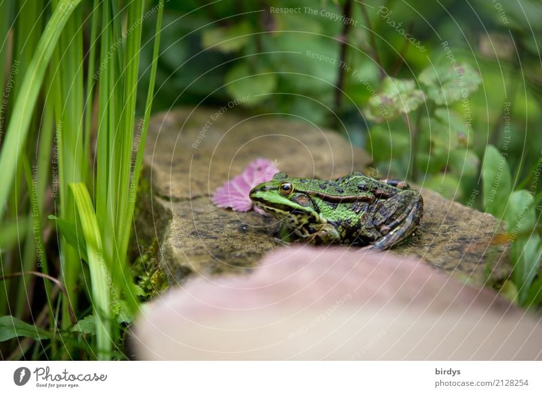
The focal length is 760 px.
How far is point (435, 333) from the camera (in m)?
0.31
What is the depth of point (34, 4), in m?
0.32
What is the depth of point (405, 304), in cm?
30.8
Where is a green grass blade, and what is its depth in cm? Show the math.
Pixel: (95, 269)
Opposite edges: (82, 183), (109, 357)
Size in pixels = sqrt((109 - 82)**2 + (357 - 183)**2) = 176 px
Physical size ~ 7.0 cm
Depth = focal length * physical size / size in pixels = 760 * 7.0 / 176 = 30.2 cm
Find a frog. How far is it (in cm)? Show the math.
Pixel: (341, 209)
Opposite edges: (250, 198), (422, 216)
Size in pixels = sqrt((422 - 250)**2 + (216 - 198)**2) = 173 px
Physical size ~ 7.4 cm
Depth = focal length * physical size / size in pixels = 760 * 7.4 / 173 = 32.5 cm
